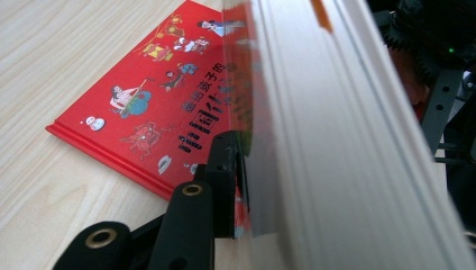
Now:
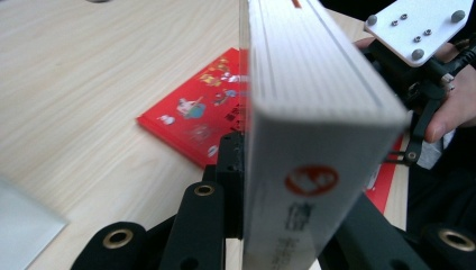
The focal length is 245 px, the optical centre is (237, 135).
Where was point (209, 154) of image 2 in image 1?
[160, 170]
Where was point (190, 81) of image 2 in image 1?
[128, 58]
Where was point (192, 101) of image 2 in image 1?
[131, 89]
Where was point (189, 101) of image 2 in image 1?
[126, 90]
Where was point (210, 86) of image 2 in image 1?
[158, 61]
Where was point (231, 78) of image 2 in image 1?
[188, 45]
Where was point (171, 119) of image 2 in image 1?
[100, 122]
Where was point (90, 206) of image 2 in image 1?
out of view
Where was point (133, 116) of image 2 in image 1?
[45, 124]
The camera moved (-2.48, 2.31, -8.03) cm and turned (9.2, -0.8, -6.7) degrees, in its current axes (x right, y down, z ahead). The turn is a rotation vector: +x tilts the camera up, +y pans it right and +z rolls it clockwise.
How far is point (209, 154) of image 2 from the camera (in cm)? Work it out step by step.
Match in image 1: (160, 170)
Lens distortion: small
With the camera's turn undone = (160, 170) rotated by (-9.2, 0.8, 6.7) degrees = (155, 202)
Disparity in x = 155 - 209 = -54 px
Pixels from centre = 155 - 237 = -82 px
Depth = (focal length · move right - pixels from centre · move ahead) / disparity = (245 · (-2.48) - (-82) · (-8.03)) / (-54) = (-607.6 - 658.46) / (-54) = -1266.06 / (-54) = 23.4 cm
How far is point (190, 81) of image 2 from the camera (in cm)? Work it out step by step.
Match in image 1: (128, 58)
Lens distortion: small
With the camera's turn undone = (128, 58) rotated by (-9.2, 0.8, 6.7) degrees = (143, 88)
Disparity in x = 143 - 190 = -47 px
Pixels from centre = 143 - 237 = -94 px
Depth = (focal length · move right - pixels from centre · move ahead) / disparity = (245 · (-2.48) - (-94) · (-8.03)) / (-47) = (-607.6 - 754.82) / (-47) = -1362.42 / (-47) = 29.0 cm
